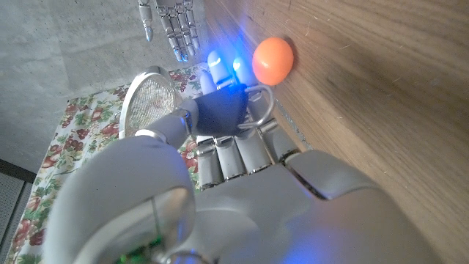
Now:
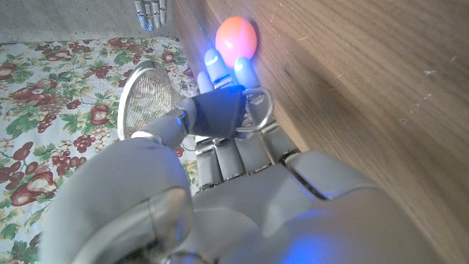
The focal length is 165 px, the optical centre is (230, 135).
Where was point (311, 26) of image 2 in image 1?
[353, 34]
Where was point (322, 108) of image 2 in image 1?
[377, 116]
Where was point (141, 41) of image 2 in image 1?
[185, 70]
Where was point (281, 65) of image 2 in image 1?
[322, 76]
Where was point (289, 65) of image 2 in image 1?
[331, 75]
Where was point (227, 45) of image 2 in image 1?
[264, 65]
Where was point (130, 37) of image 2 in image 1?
[176, 69]
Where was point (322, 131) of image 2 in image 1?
[380, 141]
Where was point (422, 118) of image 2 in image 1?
out of view
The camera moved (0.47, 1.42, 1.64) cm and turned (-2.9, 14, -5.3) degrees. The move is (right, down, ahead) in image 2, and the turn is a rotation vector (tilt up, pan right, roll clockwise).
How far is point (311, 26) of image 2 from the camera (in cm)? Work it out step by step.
In image 1: (353, 34)
Lens distortion: small, but non-square pixels can throw off triangulation
Depth ≈ 19.9 cm
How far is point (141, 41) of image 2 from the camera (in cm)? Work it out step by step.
In image 1: (185, 70)
Lens distortion: small, but non-square pixels can throw off triangulation
Depth ≈ 88.8 cm
